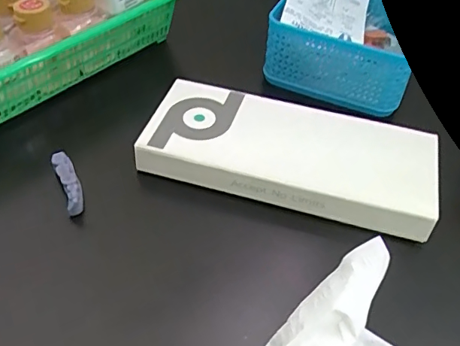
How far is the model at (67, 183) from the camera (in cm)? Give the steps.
Edges: (58, 151), (80, 214)
Actual size ≈ 4.7 cm
Apparent size = √((80 − 58)² + (214 − 151)²) = 67 px
Focal length ≈ 480 px
Depth = focal length × actual size / apparent size = 480 × 4.7 / 67 = 33.7 cm
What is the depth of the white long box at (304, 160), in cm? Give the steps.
Edges: (148, 120), (439, 193)
Actual size ≈ 22.7 cm
Apparent size = √((439 − 148)² + (193 − 120)²) = 300 px
Depth = focal length × actual size / apparent size = 480 × 22.7 / 300 = 36.3 cm
